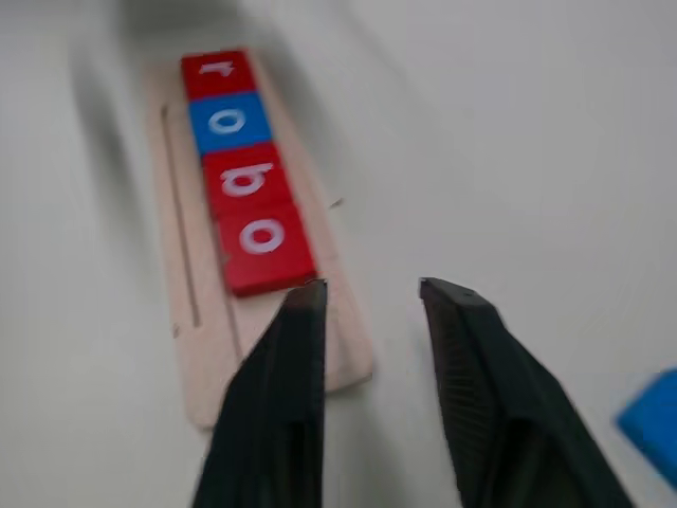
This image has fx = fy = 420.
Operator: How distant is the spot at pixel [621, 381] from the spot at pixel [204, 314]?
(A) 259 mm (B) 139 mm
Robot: (B)
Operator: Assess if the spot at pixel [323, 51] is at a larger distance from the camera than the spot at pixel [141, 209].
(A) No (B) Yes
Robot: (B)
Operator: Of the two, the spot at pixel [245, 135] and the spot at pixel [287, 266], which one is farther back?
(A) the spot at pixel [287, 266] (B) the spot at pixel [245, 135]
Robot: (B)
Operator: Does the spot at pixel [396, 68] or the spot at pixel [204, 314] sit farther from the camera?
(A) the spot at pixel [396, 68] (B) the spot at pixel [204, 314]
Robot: (A)
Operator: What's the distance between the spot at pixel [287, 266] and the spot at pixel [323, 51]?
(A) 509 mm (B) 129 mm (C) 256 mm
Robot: (B)
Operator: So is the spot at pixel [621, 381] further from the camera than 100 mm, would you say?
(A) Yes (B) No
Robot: (A)
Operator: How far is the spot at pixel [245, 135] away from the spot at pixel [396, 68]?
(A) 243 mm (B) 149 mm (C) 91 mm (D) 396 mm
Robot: (C)
